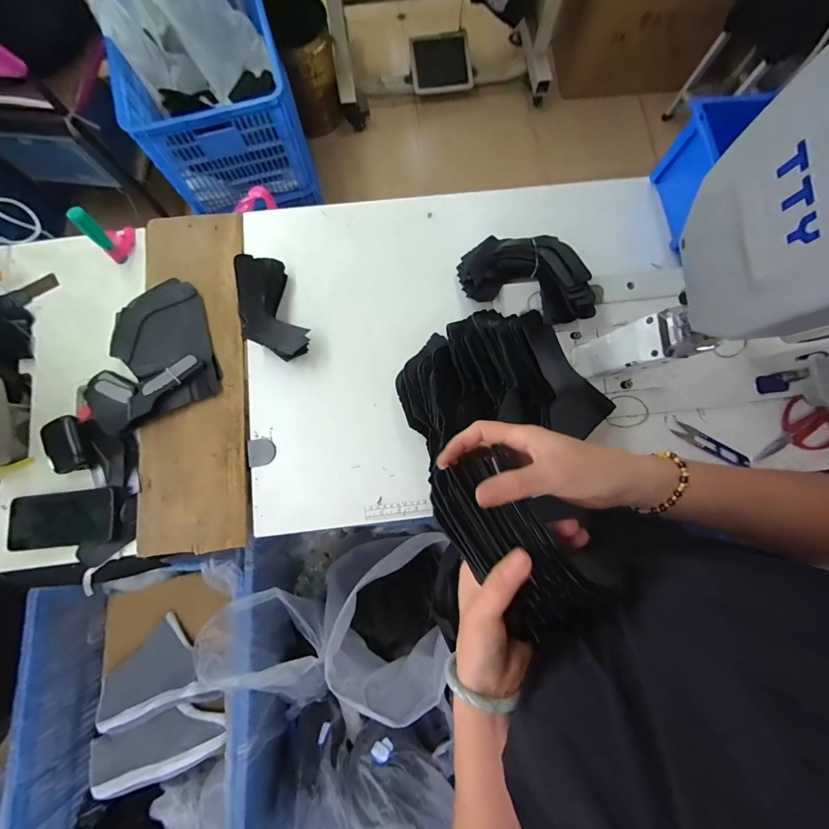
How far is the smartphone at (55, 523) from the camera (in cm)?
52.9
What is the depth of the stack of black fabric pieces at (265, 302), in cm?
54.8
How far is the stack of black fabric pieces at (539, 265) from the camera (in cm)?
55.3
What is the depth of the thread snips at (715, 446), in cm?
55.2
